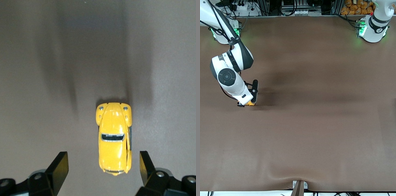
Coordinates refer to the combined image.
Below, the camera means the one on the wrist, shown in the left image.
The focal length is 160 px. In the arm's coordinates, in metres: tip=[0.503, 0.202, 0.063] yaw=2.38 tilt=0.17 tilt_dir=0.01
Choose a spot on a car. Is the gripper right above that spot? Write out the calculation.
Car: pixel (114, 139)
Spot straight below the gripper: (107, 145)
Gap right in the image ≈ 0.008 m
Gap up in the image ≈ 0.008 m
Image right, in the arm's axes = (cos(yaw), sin(yaw)) = (cos(2.38), sin(2.38)) = (-0.724, 0.690)
Image up, in the arm's axes = (-sin(yaw), cos(yaw)) = (-0.690, -0.724)
Move = gap right × image right + gap up × image up = 0.008 × (-0.724, 0.690) + 0.008 × (-0.690, -0.724) = (-0.011, 0.000) m
Goal = tip + move = (0.503, 0.202) + (-0.011, 0.000) = (0.492, 0.202) m
Length of the move = √((-0.011)² + 0.000²) = 0.011 m
Lined up (within 0.02 m)? 0.011 < 0.02, so yes
